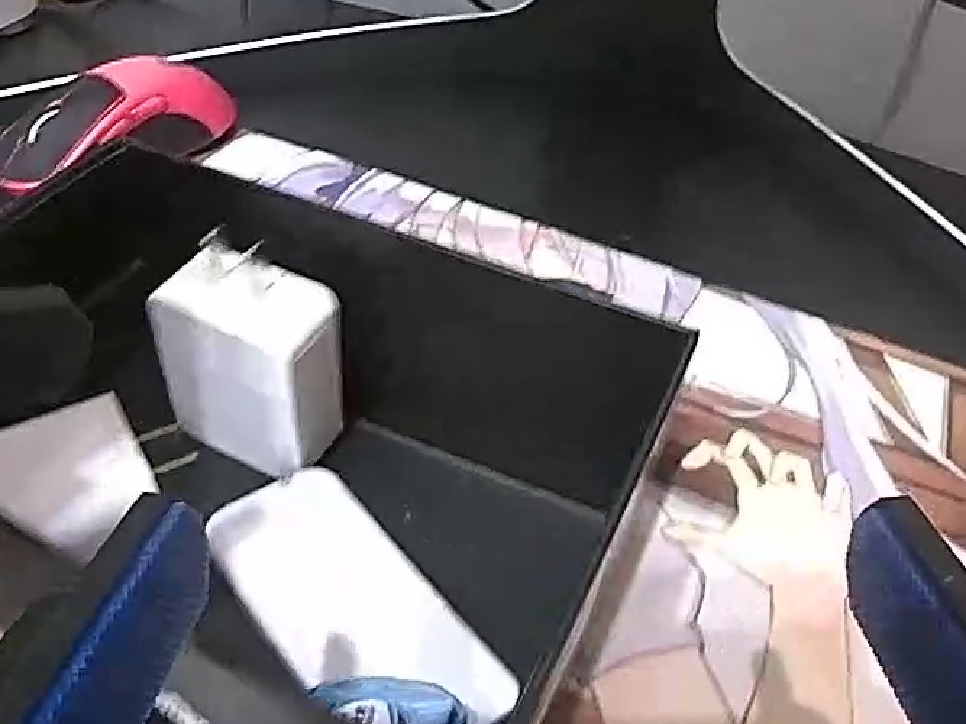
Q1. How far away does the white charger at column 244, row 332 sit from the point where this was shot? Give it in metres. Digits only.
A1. 0.208

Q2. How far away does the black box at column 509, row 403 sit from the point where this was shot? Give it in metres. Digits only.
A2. 0.230

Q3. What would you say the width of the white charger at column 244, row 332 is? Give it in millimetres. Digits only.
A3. 58

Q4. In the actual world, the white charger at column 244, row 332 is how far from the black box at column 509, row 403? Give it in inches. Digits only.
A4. 2.8

